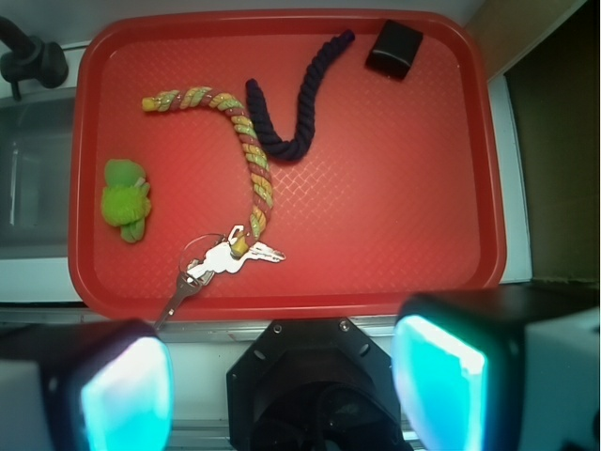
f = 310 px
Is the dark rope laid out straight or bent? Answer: Bent into a curve
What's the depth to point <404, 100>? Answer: around 0.317m
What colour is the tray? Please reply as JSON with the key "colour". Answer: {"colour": "red"}
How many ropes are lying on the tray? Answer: There are two ropes on the tray.
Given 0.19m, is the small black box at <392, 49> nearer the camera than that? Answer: no
